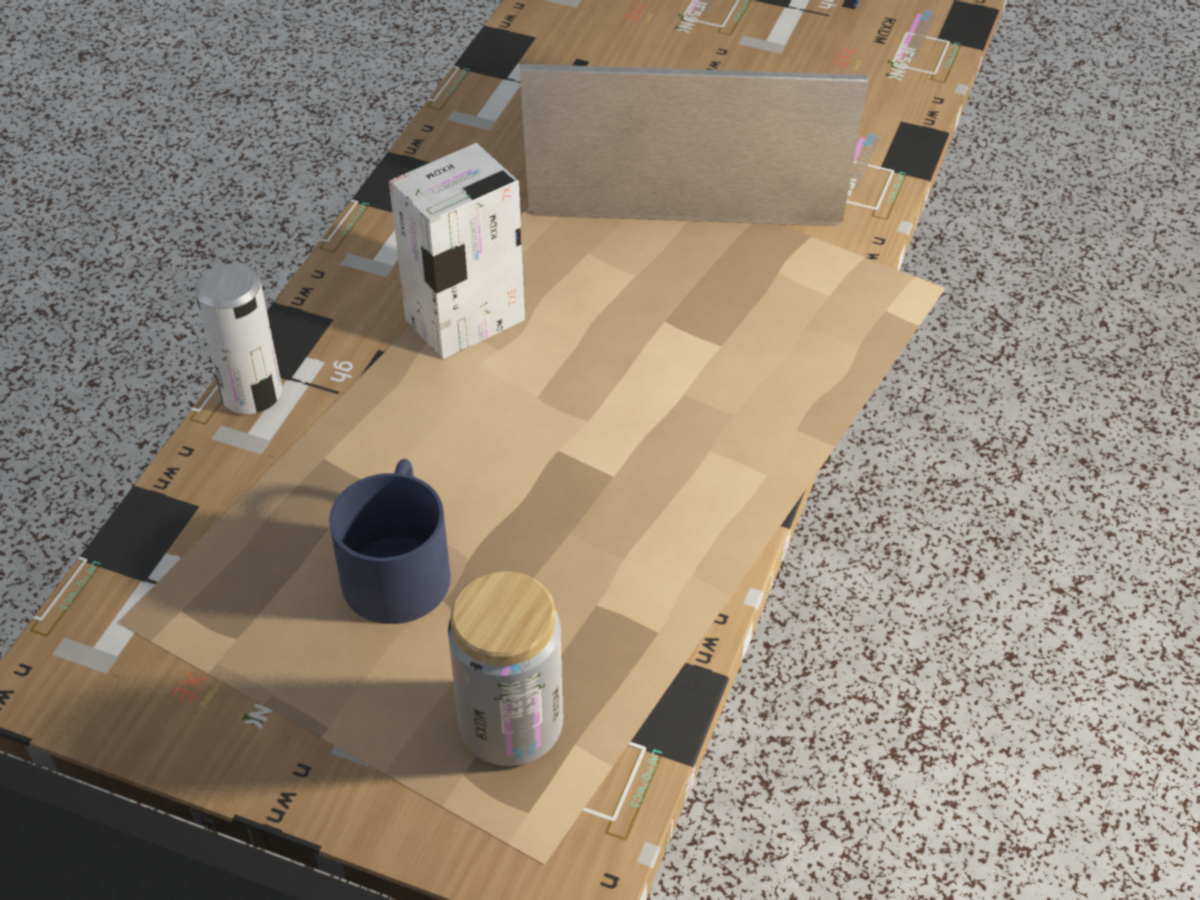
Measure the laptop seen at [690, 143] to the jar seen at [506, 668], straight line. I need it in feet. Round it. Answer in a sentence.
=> My estimate is 2 ft.
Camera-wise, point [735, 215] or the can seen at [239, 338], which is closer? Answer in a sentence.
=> The can seen at [239, 338] is in front.
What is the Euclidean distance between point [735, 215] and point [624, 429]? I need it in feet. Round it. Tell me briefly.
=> ~1 ft
